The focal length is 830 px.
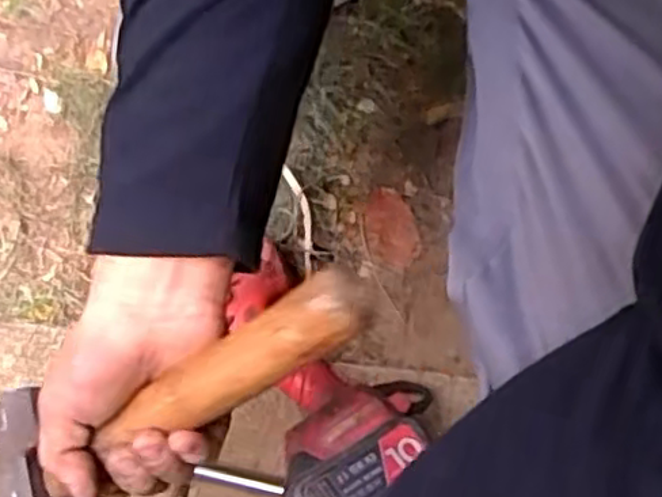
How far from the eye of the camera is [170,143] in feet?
1.279

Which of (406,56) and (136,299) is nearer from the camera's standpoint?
(136,299)

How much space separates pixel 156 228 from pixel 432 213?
37.0cm

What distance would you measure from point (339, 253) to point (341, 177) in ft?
0.221

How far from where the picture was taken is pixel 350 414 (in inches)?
22.02

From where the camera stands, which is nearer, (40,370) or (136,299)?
(136,299)

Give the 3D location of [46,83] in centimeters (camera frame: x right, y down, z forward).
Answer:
(-25.6, -14.5, 76.2)

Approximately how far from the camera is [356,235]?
2.340ft

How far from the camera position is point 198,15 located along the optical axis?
0.383 meters

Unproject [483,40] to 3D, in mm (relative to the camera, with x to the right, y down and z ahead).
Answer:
(81, -109, 467)

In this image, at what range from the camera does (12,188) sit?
713mm

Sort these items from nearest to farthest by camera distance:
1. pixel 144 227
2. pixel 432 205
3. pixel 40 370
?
pixel 144 227, pixel 40 370, pixel 432 205

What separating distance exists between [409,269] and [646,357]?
46.7 centimetres

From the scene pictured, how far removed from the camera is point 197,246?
15.47 inches

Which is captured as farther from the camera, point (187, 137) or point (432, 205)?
point (432, 205)

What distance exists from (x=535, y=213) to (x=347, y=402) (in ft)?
0.789

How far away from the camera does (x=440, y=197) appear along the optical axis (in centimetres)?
72.3

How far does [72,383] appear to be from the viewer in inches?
15.59

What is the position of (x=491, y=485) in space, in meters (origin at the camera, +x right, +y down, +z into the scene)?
(0.052, 0.076, 0.259)

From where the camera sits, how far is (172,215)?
1.279 feet

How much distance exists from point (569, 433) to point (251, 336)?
157 millimetres

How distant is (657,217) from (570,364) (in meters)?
0.055

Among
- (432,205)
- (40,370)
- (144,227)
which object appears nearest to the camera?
(144,227)
